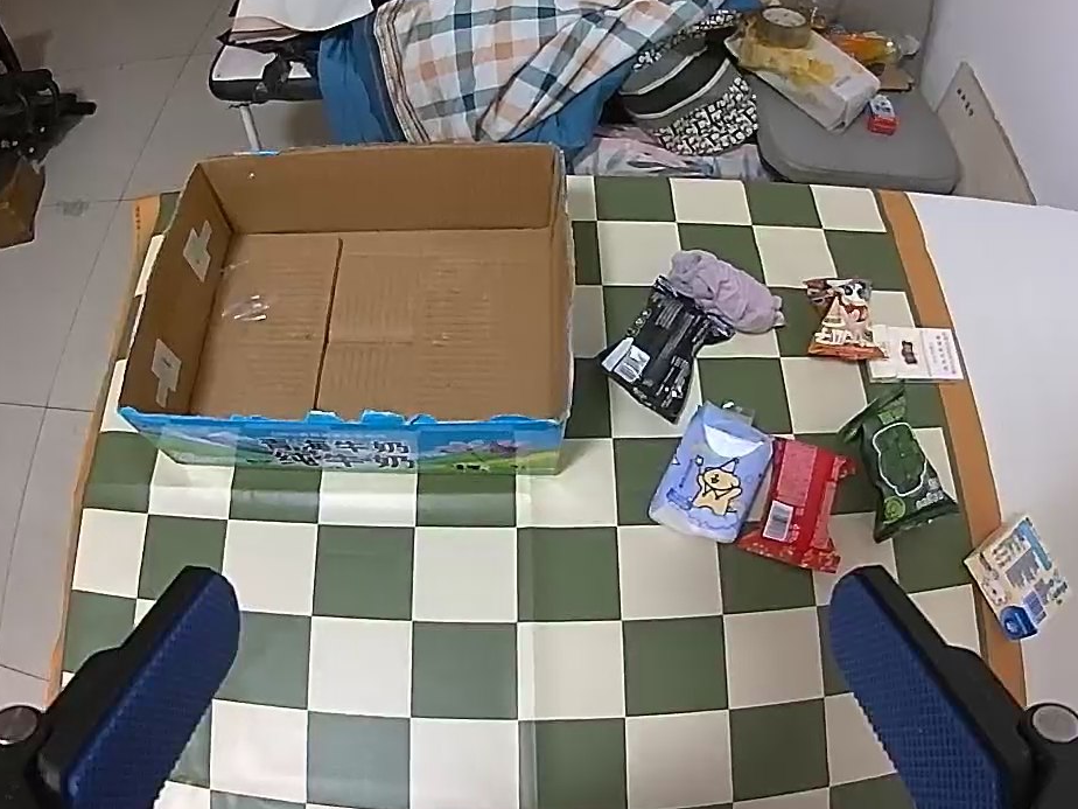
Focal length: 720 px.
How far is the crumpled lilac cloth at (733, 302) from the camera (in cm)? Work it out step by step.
True span ≈ 11.1 cm
Opposite edges: (670, 260), (774, 329)
Span in pixels = √((774 - 670)² + (329 - 260)²) = 125 px
Depth = focal length · true span / span in pixels = 720 · 11.1 / 125 = 63.9 cm
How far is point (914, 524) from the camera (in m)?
0.517
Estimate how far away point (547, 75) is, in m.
1.086
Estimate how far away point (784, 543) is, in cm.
51.1
